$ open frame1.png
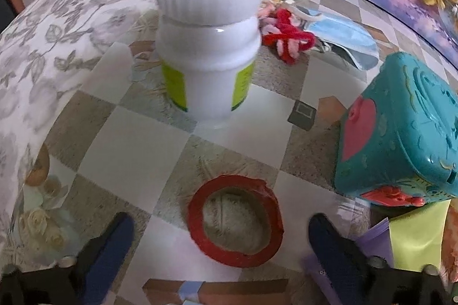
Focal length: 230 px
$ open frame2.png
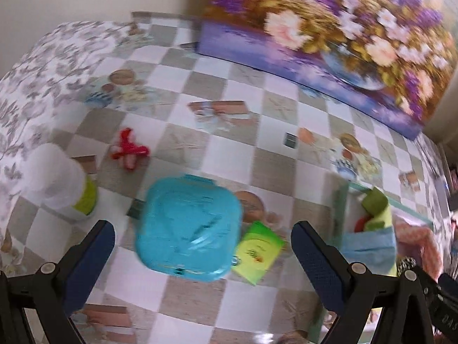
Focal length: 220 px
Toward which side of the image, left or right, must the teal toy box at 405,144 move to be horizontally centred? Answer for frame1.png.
left
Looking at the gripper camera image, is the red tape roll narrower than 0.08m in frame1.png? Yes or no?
Yes.
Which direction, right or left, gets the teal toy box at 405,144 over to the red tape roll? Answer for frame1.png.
left
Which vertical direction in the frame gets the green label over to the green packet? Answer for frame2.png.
down
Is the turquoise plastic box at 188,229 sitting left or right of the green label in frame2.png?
right
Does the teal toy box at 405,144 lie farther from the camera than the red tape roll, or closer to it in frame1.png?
closer
